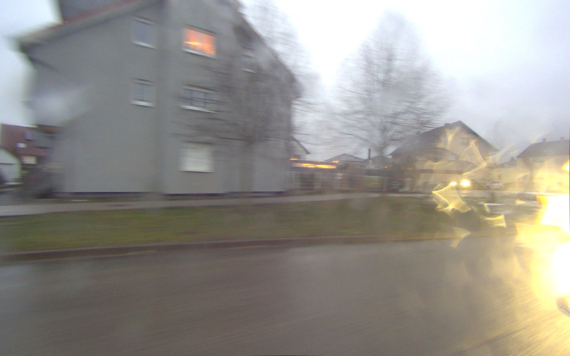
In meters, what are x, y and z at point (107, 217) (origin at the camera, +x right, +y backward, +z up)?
(-5.16, -8.38, -1.03)

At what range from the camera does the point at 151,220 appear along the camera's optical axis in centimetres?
840

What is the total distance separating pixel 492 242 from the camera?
7085 millimetres

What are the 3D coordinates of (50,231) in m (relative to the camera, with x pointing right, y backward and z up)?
(-5.50, -6.80, -1.15)

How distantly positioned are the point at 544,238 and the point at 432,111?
19.4ft

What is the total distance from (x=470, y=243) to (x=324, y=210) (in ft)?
15.9

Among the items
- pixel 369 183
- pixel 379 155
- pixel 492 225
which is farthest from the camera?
pixel 369 183

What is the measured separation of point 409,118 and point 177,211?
944cm

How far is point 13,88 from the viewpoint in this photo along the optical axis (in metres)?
11.4

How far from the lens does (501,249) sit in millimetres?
6292

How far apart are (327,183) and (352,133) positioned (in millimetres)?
5867

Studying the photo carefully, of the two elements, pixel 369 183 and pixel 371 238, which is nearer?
pixel 371 238

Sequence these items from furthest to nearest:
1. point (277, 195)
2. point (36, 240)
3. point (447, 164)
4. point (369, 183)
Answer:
point (447, 164)
point (369, 183)
point (277, 195)
point (36, 240)

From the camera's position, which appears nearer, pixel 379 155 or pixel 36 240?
pixel 36 240

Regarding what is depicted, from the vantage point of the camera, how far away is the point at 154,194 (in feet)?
47.3

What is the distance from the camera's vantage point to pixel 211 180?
1528 centimetres

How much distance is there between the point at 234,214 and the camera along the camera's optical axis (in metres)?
9.43

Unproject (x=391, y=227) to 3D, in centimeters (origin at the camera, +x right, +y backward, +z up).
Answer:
(297, -834, -129)

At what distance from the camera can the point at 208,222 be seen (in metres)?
8.16

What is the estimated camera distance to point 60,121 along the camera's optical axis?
1229 centimetres

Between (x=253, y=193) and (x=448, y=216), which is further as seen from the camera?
(x=253, y=193)

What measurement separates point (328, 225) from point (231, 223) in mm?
2743

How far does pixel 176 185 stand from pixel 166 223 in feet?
21.9
